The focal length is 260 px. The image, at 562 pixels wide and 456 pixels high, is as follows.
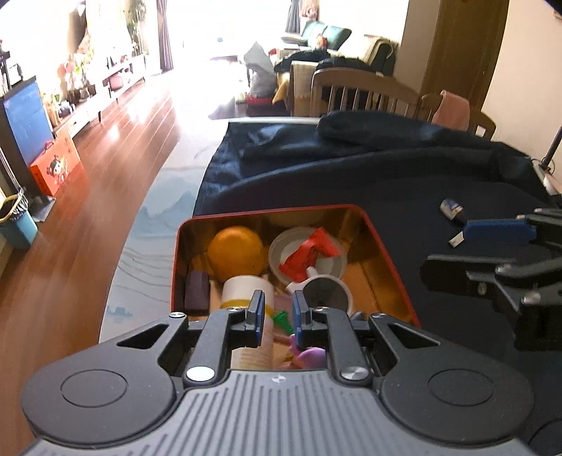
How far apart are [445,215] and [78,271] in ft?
4.984

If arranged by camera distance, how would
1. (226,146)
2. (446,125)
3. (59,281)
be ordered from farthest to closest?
(59,281)
(446,125)
(226,146)

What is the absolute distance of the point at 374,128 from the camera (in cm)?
45.7

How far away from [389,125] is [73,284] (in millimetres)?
1466

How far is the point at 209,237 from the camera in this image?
0.841 ft

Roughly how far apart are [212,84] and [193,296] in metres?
3.471

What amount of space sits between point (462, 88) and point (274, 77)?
5.920 feet

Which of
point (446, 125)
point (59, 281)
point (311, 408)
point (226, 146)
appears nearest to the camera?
point (311, 408)

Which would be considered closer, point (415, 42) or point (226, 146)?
point (226, 146)

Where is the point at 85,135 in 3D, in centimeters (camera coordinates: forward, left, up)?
(207.0, 200.8, 103.7)

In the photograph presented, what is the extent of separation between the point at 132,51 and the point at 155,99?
1210 mm

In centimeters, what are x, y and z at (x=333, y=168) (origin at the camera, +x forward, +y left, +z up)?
(35.2, -7.7, 9.1)

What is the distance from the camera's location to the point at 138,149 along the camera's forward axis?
187.8 cm

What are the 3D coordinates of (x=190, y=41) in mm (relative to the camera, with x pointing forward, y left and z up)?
(3314, 1446, 3200)

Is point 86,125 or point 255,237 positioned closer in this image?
point 255,237

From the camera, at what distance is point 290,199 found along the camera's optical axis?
34.1 centimetres

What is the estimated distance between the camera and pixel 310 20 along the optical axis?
325.4 cm

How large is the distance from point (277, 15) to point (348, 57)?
2951 millimetres

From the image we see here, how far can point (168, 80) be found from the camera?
321.3 centimetres

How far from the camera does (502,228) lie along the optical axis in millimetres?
131

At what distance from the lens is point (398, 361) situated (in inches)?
2.41

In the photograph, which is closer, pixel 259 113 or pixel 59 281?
pixel 59 281

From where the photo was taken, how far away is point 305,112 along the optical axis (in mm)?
1857
